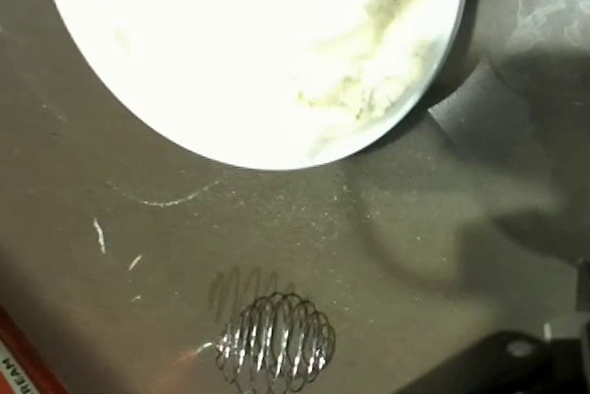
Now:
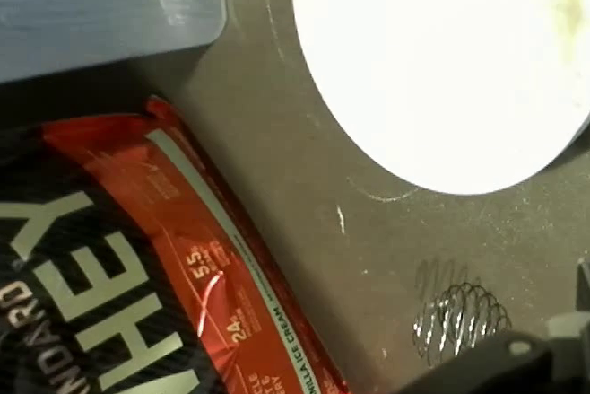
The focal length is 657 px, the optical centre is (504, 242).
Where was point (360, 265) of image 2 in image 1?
[130, 290]
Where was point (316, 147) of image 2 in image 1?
[58, 145]
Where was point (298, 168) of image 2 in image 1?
[31, 174]
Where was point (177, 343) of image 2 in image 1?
out of view
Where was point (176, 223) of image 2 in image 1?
out of view
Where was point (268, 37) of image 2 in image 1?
out of view
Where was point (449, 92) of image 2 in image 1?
[263, 51]
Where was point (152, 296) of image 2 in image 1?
out of view
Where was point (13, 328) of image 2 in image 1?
out of view
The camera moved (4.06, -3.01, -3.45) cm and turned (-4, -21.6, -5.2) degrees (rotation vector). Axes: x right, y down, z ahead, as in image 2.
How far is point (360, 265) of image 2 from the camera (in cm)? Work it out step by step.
In image 1: (130, 290)
Lens distortion: small
Without the rotation = (130, 290) rotated by (4, 21.6, 5.2) degrees = (411, 221)
Parallax in x = 411 - 360 = 51 px
Pixels from centre = 411 - 504 = -93 px
Depth = (focal length · move right - pixels from centre · move ahead) / parallax = (657 · 4.06 - (-93) · (-3.45)) / 51 = (2667.42 - 320.85) / 51 = 2346.57 / 51 = 46.0 cm
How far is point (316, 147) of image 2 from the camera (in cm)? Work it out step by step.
In image 1: (58, 145)
Lens distortion: small
Without the rotation = (58, 145) rotated by (4, 21.6, 5.2) degrees = (364, 91)
Parallax in y = 91 - 147 = -56 px
Pixels from centre = 91 - 242 = -151 px
Depth = (focal length · move down - pixels from centre · move ahead) / parallax = (657 · (-3.01) - (-151) · (-3.45)) / (-56) = (-1977.57 - 520.95) / (-56) = -2498.52 / (-56) = 44.6 cm
